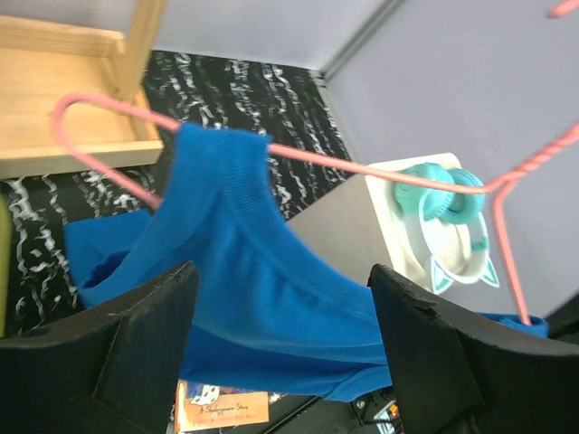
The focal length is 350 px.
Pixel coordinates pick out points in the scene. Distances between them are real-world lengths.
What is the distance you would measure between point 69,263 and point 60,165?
0.142 m

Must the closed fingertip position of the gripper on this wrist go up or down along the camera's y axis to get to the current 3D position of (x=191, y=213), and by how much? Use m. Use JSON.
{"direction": "up", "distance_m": 0.023}

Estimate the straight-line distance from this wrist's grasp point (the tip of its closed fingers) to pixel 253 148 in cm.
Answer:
5.4

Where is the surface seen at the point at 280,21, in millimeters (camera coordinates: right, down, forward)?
(-24, -446, 783)

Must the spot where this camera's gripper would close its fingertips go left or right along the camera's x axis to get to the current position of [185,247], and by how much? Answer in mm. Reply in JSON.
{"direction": "left", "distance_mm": 57}

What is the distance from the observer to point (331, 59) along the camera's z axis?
1000 mm

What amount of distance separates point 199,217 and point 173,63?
0.659m

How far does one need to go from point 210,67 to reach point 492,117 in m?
0.621

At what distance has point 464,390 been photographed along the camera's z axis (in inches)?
2.70

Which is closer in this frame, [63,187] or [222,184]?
[222,184]

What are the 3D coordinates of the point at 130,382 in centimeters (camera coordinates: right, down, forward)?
(-3.8, 3.9, 8.4)

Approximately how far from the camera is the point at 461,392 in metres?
0.070

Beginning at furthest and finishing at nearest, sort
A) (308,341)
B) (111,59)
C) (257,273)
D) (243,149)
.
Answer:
(111,59) > (308,341) > (257,273) > (243,149)

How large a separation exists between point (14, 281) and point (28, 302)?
32mm

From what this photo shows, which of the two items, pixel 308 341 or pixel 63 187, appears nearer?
pixel 308 341

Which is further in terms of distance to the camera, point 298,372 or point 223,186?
point 298,372

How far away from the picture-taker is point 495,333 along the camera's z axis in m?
0.074

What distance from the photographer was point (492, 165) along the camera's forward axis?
76.6 cm

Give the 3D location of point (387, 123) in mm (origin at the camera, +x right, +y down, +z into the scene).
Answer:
(257, -258, 935)

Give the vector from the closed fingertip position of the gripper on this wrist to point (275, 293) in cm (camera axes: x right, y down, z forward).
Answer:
(-0.7, 2.4, 6.0)

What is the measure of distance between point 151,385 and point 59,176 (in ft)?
1.747

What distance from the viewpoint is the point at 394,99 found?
90.6cm

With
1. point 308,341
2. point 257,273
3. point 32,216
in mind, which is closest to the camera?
point 257,273

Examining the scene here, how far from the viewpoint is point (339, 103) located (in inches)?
40.38

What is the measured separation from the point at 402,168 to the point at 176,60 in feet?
1.718

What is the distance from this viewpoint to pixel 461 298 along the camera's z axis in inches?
34.44

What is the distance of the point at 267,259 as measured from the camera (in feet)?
0.640
